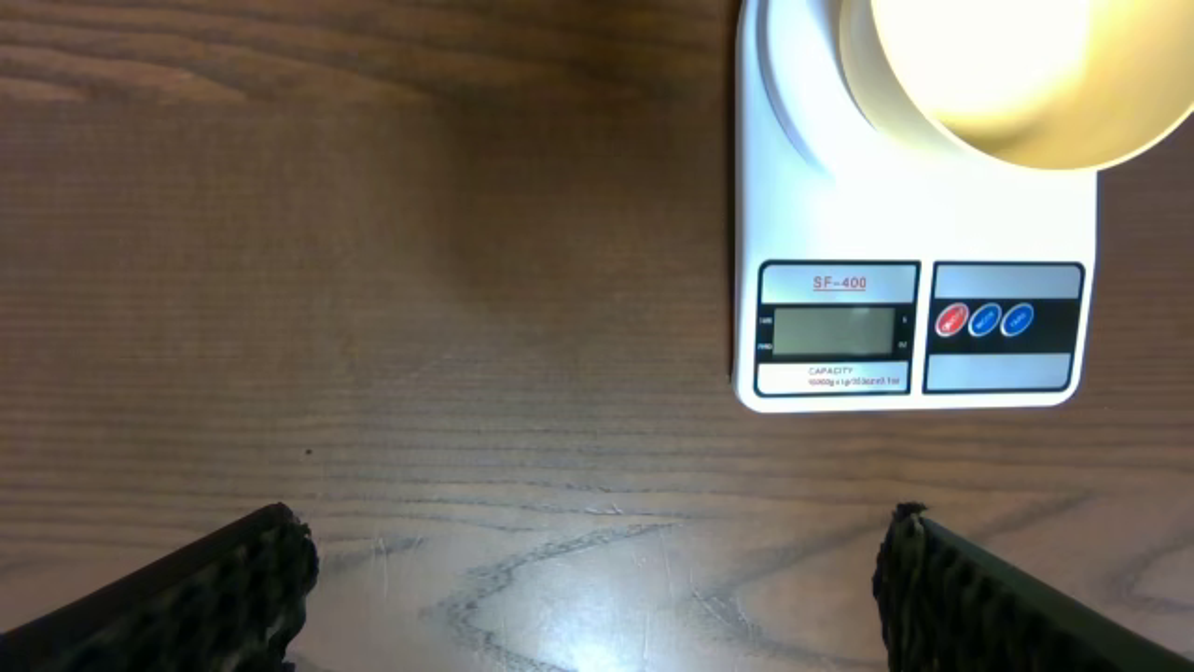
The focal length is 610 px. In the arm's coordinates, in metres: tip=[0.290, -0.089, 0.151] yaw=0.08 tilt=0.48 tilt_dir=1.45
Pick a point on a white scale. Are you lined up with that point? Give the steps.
White scale: at (918, 262)
Going straight down, the gripper lands at: (558, 420)
Error right in the picture ~ 0.144 m
Error up in the picture ~ 0.066 m
Picture right, in the arm's axes = (cos(yaw), sin(yaw)) = (cos(0.08), sin(0.08)) = (0.997, 0.080)
Picture up, in the arm's axes = (-sin(yaw), cos(yaw)) = (-0.080, 0.997)
Move = error right * picture right + error up * picture up = 0.144 * (0.997, 0.080) + 0.066 * (-0.080, 0.997) = (0.138, 0.077) m
Goal = tip + move = (0.290, -0.089) + (0.138, 0.077) = (0.428, -0.012) m
Distance to move = sqrt(0.138**2 + 0.077**2) = 0.158 m
Lined up (within 0.02 m)? 0.158 >= 0.02, so no
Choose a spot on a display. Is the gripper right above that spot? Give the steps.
Display: at (844, 329)
Going straight down, the gripper lands at: (558, 420)
Error right in the picture ~ 0.114 m
Error up in the picture ~ 0.039 m
Picture right, in the arm's axes = (cos(yaw), sin(yaw)) = (cos(0.08), sin(0.08)) = (0.997, 0.080)
Picture up, in the arm's axes = (-sin(yaw), cos(yaw)) = (-0.080, 0.997)
Move = error right * picture right + error up * picture up = 0.114 * (0.997, 0.080) + 0.039 * (-0.080, 0.997) = (0.111, 0.048) m
Goal = tip + move = (0.290, -0.089) + (0.111, 0.048) = (0.401, -0.041) m
Distance to move = sqrt(0.111**2 + 0.048**2) = 0.121 m
Lined up (within 0.02 m)? 0.121 >= 0.02, so no
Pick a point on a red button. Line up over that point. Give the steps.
Red button: at (952, 320)
Going straight down, the gripper lands at: (558, 420)
Error right in the picture ~ 0.161 m
Error up in the picture ~ 0.043 m
Picture right, in the arm's axes = (cos(yaw), sin(yaw)) = (cos(0.08), sin(0.08)) = (0.997, 0.080)
Picture up, in the arm's axes = (-sin(yaw), cos(yaw)) = (-0.080, 0.997)
Move = error right * picture right + error up * picture up = 0.161 * (0.997, 0.080) + 0.043 * (-0.080, 0.997) = (0.157, 0.056) m
Goal = tip + move = (0.290, -0.089) + (0.157, 0.056) = (0.447, -0.033) m
Distance to move = sqrt(0.157**2 + 0.056**2) = 0.167 m
Already lined up (within 0.02 m)? 0.167 >= 0.02, so no
